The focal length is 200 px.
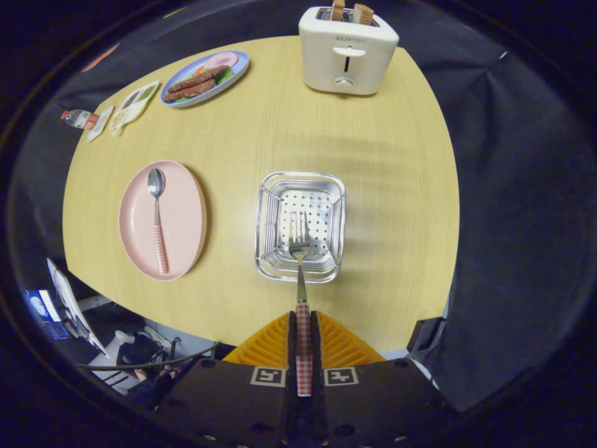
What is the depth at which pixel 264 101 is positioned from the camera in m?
0.275

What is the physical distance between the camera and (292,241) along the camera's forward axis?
26.4 centimetres

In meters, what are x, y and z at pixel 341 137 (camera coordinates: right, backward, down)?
(0.063, -0.269, -0.149)

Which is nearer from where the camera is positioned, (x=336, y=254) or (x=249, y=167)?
(x=336, y=254)

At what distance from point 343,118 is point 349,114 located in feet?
0.053

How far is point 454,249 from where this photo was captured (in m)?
0.256

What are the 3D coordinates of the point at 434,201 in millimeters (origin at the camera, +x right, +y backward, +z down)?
(212, -260, -41)

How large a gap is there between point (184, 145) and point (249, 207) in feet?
0.605

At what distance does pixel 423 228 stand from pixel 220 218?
30.3 centimetres

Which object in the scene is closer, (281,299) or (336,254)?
(336,254)

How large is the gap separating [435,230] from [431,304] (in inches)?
5.77

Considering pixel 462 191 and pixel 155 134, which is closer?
pixel 462 191

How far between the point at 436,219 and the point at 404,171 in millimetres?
102

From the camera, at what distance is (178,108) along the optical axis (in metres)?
0.284

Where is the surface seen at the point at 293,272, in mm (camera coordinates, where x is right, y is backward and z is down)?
(-7, -272, 78)

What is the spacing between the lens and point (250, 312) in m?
0.274

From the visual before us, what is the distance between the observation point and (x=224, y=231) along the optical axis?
27.7 centimetres

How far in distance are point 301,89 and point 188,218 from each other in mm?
310

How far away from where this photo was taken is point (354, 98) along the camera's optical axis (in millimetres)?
266

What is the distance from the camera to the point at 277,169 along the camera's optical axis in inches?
10.77

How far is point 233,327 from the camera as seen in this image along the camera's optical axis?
275 mm
